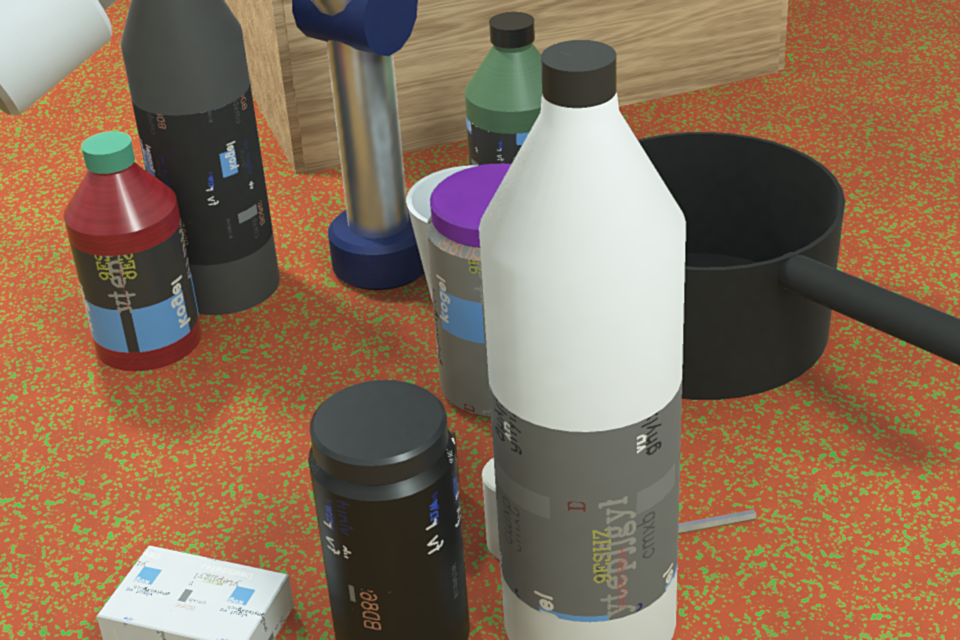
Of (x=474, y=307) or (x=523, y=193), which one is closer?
(x=523, y=193)

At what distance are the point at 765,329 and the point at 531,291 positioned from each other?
0.311m

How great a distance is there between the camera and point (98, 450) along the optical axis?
0.918 m

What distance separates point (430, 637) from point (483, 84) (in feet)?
1.377

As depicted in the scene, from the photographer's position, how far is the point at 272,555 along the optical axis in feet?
2.734

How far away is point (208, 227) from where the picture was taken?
3.261ft

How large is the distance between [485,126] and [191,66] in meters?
0.203

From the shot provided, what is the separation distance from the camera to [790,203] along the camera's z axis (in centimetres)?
100.0

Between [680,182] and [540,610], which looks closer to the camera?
[540,610]

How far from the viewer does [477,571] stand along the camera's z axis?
814mm

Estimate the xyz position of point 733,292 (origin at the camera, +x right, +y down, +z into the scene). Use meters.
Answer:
(0.146, -0.016, 0.880)

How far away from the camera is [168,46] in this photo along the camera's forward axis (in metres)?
0.926

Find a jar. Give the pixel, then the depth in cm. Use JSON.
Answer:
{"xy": [389, 514], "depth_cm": 68.5}

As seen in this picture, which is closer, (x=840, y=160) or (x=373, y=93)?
(x=373, y=93)

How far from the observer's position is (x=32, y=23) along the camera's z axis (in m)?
0.664

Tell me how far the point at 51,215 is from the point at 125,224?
0.256 meters

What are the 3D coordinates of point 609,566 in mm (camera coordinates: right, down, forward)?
(60, 114, 705)

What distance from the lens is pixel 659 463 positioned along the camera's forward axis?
687 mm
